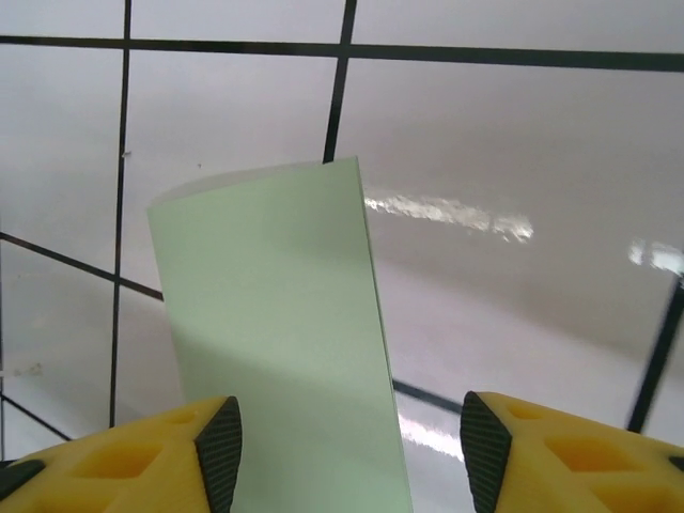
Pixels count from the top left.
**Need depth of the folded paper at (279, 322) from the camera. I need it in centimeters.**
15.3

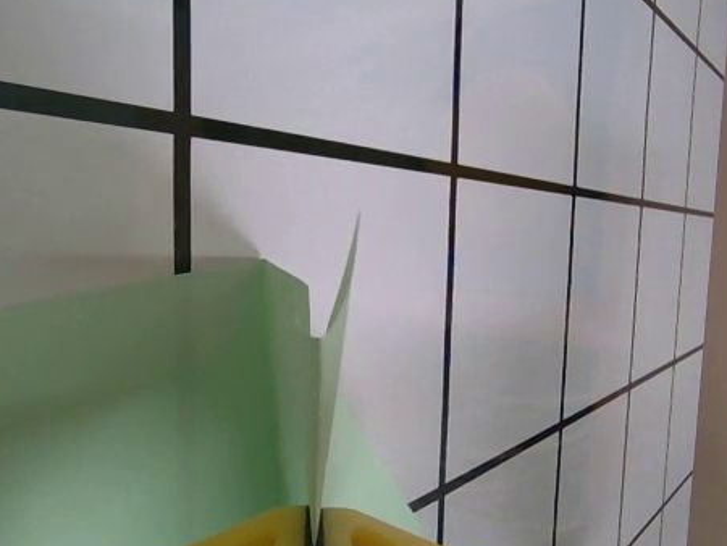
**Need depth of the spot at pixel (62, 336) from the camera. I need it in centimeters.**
10.0

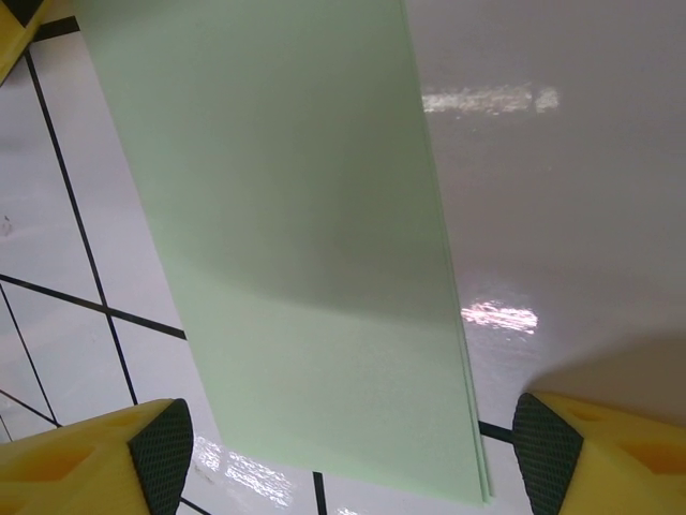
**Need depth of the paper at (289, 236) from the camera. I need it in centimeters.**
10.9

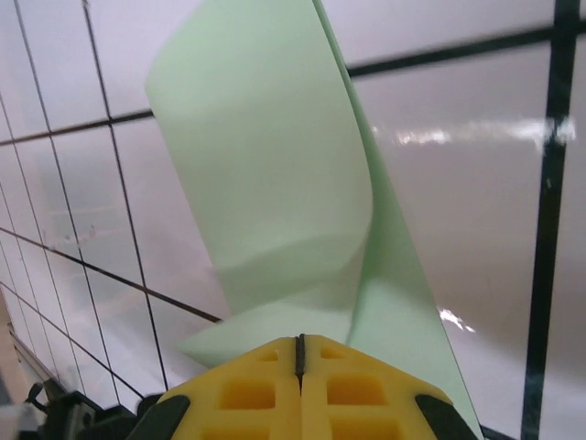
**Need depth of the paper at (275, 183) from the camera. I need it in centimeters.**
12.8

